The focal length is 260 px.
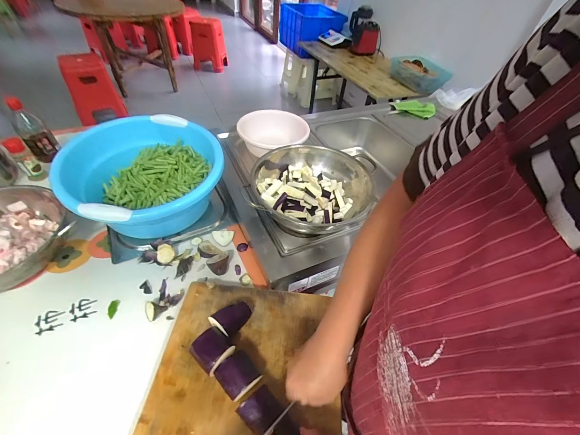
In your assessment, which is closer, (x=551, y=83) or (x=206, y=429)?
(x=551, y=83)

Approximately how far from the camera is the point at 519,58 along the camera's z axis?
0.636 feet

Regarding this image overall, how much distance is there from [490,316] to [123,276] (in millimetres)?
692

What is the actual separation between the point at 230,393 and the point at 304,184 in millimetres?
471

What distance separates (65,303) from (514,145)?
0.772 meters

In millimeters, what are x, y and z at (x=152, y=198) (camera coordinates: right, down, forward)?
(-360, -49, 691)

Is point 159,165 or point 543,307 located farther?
point 159,165

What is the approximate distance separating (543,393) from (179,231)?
28.24 inches

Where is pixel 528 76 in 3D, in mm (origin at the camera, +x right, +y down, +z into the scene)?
(156, -92, 172)

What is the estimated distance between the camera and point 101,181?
0.724m

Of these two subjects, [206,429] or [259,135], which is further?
[259,135]

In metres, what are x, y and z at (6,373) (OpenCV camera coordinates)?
(-0.510, 0.281, 0.474)

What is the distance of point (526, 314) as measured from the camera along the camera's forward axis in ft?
0.450

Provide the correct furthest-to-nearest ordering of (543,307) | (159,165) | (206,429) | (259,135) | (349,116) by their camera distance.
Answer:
(349,116), (259,135), (159,165), (206,429), (543,307)

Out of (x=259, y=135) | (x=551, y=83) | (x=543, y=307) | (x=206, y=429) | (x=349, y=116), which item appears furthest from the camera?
(x=349, y=116)

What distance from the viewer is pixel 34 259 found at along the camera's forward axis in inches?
21.53

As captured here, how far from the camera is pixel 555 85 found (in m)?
0.158

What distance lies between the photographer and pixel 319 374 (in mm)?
335

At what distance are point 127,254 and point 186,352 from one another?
316 millimetres

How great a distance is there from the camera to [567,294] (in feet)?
0.413

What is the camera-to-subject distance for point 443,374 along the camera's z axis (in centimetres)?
15.5

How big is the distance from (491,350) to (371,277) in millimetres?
198

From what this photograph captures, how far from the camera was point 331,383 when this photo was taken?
337mm
